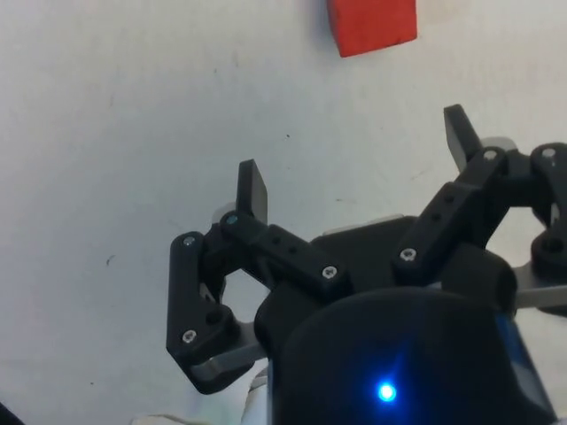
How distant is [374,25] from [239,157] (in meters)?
0.163

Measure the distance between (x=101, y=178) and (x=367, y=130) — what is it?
225 millimetres

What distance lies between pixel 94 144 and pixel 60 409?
40.4cm

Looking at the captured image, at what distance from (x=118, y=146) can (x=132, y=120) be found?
27mm

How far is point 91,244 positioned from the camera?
19.75 inches

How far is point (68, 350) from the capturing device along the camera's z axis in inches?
23.65

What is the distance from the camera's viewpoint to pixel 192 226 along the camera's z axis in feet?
1.626

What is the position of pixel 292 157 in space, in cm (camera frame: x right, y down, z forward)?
(0.6, -5.5, 45.4)

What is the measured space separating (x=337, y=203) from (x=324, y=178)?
0.103 ft

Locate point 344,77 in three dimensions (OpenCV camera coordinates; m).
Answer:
(0.045, -0.110, 0.410)

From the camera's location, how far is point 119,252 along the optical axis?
0.511 metres

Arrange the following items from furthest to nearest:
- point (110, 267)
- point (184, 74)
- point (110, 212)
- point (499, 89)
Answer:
1. point (110, 267)
2. point (110, 212)
3. point (499, 89)
4. point (184, 74)

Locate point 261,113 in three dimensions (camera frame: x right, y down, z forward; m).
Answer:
(-0.018, -0.085, 0.425)

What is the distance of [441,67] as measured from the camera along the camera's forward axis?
412 mm

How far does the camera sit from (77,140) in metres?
0.429

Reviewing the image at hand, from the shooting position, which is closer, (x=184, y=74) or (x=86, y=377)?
(x=184, y=74)

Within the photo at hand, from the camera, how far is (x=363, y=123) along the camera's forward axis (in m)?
0.438

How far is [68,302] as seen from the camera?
1.806 ft

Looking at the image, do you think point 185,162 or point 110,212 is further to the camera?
point 110,212

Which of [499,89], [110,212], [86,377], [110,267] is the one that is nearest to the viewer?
[499,89]

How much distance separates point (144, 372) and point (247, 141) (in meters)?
0.341

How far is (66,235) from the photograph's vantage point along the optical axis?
0.492 m
